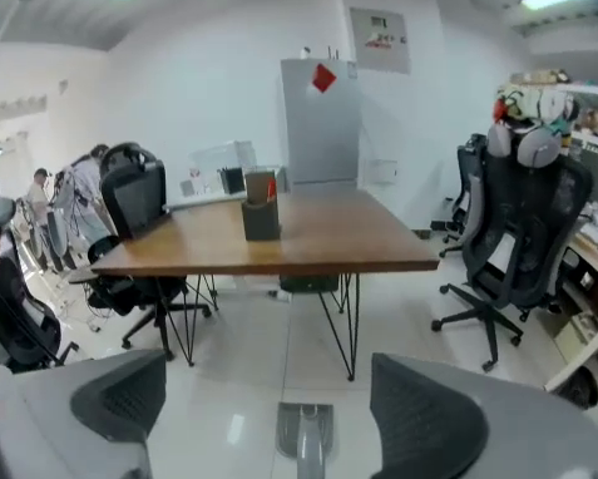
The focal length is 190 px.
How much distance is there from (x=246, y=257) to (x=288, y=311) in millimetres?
897

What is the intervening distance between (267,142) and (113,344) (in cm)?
217.0

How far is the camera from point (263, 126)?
1.693 metres

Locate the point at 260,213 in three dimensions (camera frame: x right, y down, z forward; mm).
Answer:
(-92, -63, 449)

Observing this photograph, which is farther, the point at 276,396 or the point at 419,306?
the point at 419,306

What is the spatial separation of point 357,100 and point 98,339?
259.8 centimetres

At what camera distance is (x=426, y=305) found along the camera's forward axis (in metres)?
1.183

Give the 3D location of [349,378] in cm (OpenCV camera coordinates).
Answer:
(26.8, 66.5, 78.5)

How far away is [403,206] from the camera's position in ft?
6.325

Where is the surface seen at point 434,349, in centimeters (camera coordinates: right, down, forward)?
(79.8, 59.3, 88.1)

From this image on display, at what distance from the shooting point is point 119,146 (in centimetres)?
55.8

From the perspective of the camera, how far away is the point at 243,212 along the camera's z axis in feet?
1.477

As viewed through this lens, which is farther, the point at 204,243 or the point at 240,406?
the point at 240,406

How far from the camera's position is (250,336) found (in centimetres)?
100.4

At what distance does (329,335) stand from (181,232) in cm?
94.1

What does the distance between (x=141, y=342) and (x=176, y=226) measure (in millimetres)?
961

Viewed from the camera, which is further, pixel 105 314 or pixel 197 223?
pixel 105 314

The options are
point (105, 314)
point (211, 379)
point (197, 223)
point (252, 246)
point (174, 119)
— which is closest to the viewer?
point (252, 246)

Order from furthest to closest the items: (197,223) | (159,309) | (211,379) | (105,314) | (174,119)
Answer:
(174,119), (105,314), (159,309), (211,379), (197,223)

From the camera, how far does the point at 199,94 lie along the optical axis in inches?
59.28

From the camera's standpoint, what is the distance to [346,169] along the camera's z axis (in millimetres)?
1427

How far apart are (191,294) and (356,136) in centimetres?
175.3

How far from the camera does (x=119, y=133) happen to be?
1529 mm
